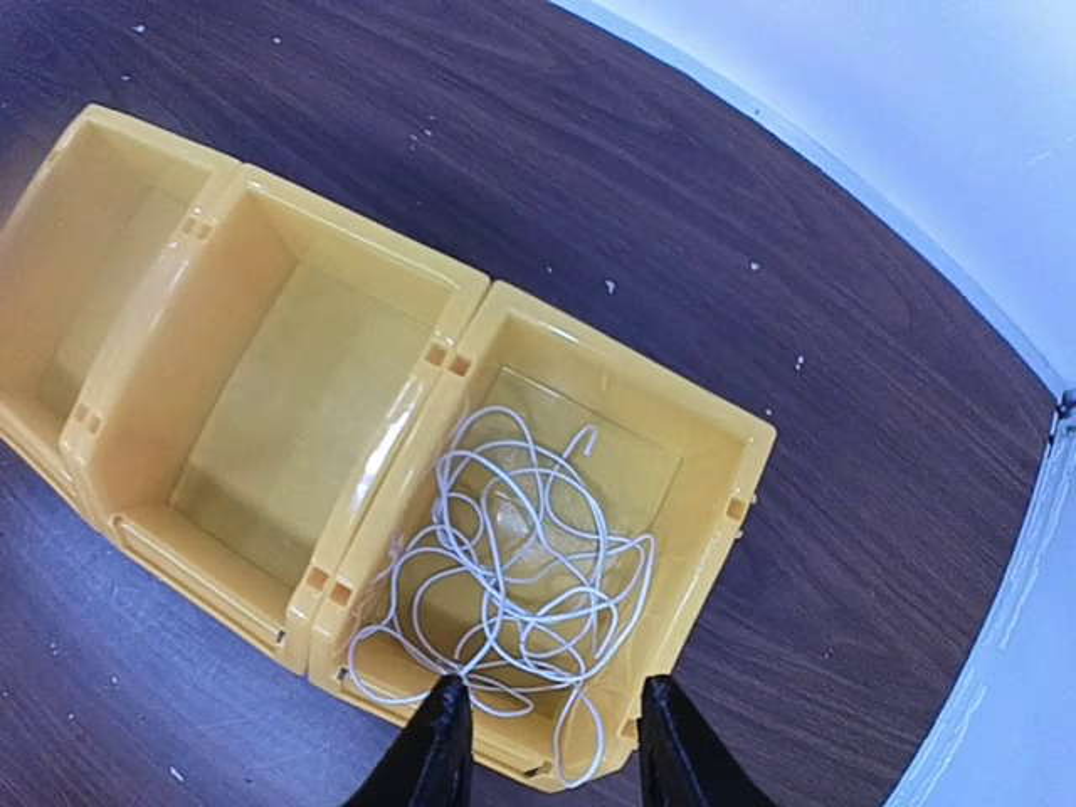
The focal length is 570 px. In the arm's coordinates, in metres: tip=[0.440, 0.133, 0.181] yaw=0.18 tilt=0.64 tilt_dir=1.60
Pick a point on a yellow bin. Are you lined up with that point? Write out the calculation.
Yellow bin: pixel (675, 466)
Spot straight below the gripper: (515, 595)
Error right in the image: about 0.077 m
Error up in the image: about 0.059 m
Image right, in the arm's axes = (cos(yaw), sin(yaw)) = (cos(0.18), sin(0.18)) = (0.984, 0.179)
Image up, in the arm's axes = (-sin(yaw), cos(yaw)) = (-0.179, 0.984)
Move = error right * image right + error up * image up = 0.077 * (0.984, 0.179) + 0.059 * (-0.179, 0.984) = (0.065, 0.072) m
New position = tip + move = (0.440, 0.133) + (0.065, 0.072) = (0.505, 0.205) m
Distance to move = sqrt(0.065^2 + 0.072^2) = 0.097 m
Lined up (within 0.02 m)? 0.097 >= 0.02, so no
